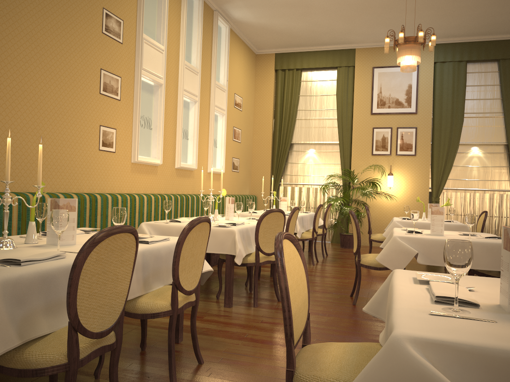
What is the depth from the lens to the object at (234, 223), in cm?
461.9
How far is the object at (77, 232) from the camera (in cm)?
312.4
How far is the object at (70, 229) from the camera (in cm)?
259.0
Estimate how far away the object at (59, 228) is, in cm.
222.7
